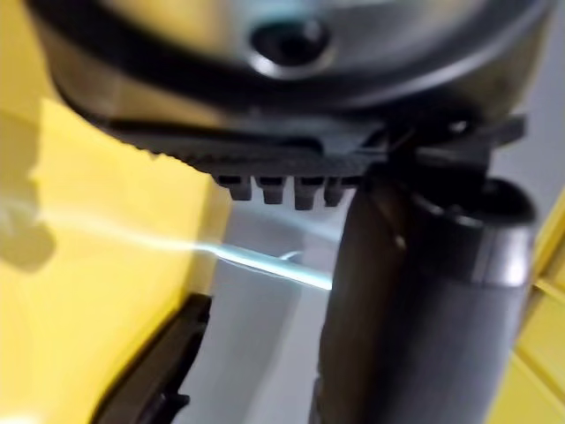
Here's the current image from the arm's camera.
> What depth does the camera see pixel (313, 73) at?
4.2 centimetres.
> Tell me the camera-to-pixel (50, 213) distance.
12.6 centimetres.
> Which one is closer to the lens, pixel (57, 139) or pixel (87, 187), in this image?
Pixel (57, 139).
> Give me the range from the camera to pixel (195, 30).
3.9 centimetres.
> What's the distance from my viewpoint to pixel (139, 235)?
21.9 centimetres.
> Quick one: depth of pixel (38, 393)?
14.9 centimetres.
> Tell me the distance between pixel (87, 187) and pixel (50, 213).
2.5 centimetres.
